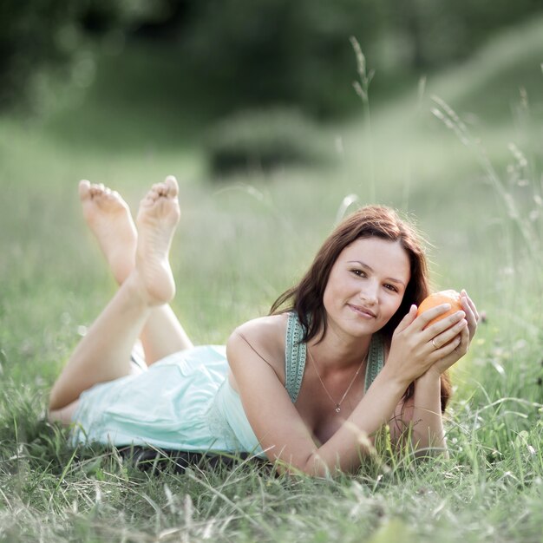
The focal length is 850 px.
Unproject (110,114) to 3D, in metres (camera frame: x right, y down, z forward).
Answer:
(-4.85, -4.72, 25.55)

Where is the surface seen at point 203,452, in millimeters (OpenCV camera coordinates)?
(-255, 677, 3168)

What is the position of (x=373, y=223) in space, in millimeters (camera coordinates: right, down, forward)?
(342, -162, 2842)

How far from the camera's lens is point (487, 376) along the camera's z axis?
365 cm

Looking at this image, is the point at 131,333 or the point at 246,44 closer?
the point at 131,333

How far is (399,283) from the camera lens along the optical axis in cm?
278

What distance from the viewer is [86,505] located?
8.85 feet

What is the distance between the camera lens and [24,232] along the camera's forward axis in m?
7.44

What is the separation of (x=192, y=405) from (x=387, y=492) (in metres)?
1.13

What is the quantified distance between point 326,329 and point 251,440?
487 mm

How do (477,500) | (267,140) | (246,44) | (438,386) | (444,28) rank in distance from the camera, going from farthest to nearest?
(444,28) > (246,44) > (267,140) > (438,386) > (477,500)

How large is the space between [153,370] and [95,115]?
895 inches

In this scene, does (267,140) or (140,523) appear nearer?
(140,523)

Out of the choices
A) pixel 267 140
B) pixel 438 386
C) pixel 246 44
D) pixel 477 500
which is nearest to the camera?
pixel 477 500

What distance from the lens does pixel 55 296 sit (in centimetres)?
558

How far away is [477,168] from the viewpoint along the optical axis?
1265 centimetres

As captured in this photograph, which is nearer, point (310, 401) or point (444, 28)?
point (310, 401)

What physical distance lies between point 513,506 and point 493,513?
14 cm

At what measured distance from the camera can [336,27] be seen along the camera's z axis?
2719 cm

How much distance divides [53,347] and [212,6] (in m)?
27.6

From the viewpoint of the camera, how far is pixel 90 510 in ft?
8.45

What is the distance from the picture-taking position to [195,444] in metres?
3.24

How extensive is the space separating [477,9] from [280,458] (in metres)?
34.9
